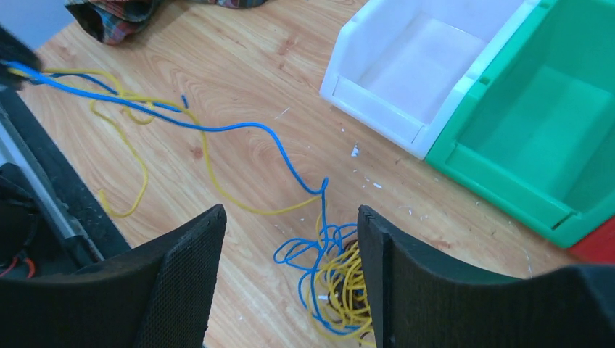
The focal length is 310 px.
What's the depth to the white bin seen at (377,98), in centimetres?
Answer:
roughly 28.3 centimetres
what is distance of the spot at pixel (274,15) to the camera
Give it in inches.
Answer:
roughly 16.1 inches
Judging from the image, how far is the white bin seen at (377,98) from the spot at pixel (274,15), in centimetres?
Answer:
roughly 21.5 centimetres
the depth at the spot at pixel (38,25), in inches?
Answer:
roughly 19.0 inches
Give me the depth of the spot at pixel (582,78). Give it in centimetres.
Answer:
roughly 29.7 centimetres
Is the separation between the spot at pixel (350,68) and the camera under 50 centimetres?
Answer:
yes
